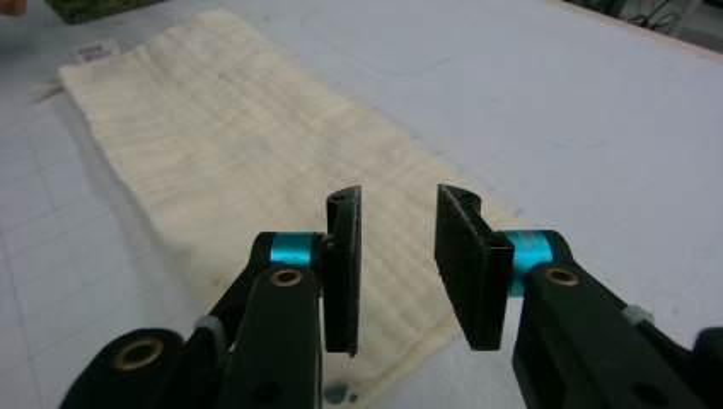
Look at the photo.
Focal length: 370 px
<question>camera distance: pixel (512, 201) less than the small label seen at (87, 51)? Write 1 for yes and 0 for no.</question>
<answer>1</answer>
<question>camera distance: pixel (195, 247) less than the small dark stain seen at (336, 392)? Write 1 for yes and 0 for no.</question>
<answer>0</answer>
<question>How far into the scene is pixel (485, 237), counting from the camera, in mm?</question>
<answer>74 mm</answer>
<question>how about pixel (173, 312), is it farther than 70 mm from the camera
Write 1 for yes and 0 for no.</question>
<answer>1</answer>
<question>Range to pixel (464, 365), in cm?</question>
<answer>14.3 cm</answer>
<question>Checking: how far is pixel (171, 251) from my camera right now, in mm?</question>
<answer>177 mm</answer>
